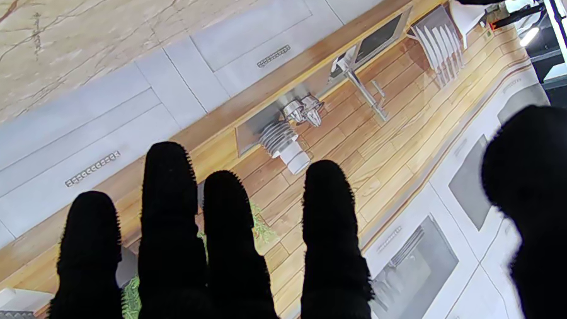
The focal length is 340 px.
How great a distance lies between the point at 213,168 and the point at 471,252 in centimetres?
56.6

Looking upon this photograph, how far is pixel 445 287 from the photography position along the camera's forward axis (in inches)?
26.87

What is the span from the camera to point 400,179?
68.5 cm

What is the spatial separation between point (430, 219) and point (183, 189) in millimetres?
678

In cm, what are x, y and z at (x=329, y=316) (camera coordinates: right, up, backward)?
(1.4, -4.8, -10.6)

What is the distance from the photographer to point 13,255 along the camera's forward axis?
0.361 m

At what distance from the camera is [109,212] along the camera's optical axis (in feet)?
0.361

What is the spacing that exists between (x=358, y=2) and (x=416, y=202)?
0.423 m

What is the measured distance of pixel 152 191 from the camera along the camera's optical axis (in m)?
0.108

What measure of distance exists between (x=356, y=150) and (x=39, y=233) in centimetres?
51.6

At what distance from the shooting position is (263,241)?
0.524m

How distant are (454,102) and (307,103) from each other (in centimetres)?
39.7

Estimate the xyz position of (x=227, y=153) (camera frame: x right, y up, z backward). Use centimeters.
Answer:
(-8.8, 0.9, -53.1)

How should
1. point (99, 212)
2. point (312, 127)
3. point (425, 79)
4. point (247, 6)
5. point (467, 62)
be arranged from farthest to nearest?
1. point (467, 62)
2. point (425, 79)
3. point (312, 127)
4. point (247, 6)
5. point (99, 212)

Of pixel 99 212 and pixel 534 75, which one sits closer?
pixel 99 212

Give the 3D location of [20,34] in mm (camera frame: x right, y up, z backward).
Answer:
(-181, 86, -219)

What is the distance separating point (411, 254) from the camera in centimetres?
65.6

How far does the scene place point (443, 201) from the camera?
2.404 feet

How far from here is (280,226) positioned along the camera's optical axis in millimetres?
543

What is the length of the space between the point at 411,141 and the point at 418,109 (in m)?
0.078

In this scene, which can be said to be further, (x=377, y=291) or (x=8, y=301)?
(x=377, y=291)

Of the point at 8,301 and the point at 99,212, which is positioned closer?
the point at 99,212

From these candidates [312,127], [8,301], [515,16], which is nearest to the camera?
[8,301]
